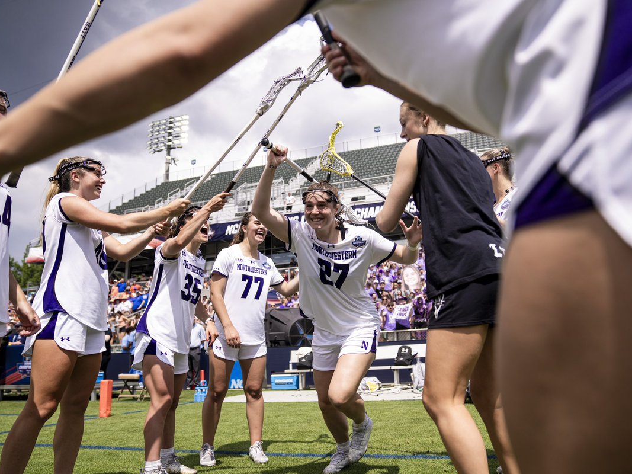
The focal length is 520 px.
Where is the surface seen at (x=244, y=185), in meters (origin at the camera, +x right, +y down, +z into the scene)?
(-4.16, -3.04, 30.57)

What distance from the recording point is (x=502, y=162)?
15.9ft

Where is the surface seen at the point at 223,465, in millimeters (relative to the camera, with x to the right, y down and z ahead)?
(-925, 2276, 5205)

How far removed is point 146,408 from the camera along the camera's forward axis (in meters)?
11.9

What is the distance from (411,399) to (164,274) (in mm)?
6927

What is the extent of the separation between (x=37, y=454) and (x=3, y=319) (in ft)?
11.6

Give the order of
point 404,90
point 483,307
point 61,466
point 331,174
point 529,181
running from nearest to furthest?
point 529,181 < point 404,90 < point 483,307 < point 61,466 < point 331,174

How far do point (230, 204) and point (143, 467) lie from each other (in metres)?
30.4

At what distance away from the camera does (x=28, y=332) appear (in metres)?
3.60

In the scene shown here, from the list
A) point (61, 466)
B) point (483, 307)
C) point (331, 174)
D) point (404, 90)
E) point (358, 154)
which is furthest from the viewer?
point (358, 154)

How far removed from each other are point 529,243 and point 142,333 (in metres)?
4.92

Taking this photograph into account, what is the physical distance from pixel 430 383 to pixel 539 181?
84.5 inches

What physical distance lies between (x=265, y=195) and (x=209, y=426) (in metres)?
2.61

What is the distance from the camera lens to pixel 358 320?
16.2ft

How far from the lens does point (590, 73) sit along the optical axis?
0.60 m

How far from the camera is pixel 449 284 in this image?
8.96 ft

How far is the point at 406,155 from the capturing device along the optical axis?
2.94 metres

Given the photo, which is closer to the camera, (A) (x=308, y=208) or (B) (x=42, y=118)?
(B) (x=42, y=118)

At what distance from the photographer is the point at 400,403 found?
9.81 m

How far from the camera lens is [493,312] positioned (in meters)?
2.62

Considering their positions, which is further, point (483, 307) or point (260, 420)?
point (260, 420)

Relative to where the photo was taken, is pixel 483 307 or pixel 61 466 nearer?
pixel 483 307

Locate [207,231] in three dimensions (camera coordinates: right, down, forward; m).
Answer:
(-1.31, -0.06, 6.27)
